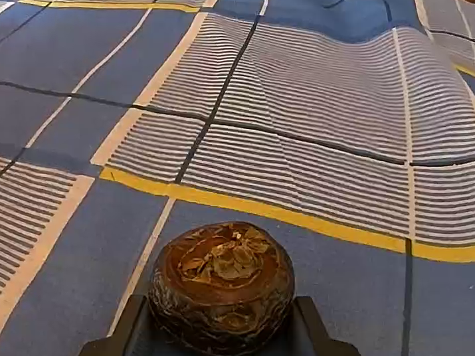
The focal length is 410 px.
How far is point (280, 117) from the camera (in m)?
0.194
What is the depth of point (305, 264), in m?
0.140
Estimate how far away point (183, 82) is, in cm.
21.5
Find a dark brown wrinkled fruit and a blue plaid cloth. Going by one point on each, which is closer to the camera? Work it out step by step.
Dark brown wrinkled fruit: at (222, 290), depth ≈ 10.9 cm
Blue plaid cloth: at (295, 107), depth ≈ 19.8 cm
Compare the depths: 10.9 < 19.8
Closer to the camera: dark brown wrinkled fruit
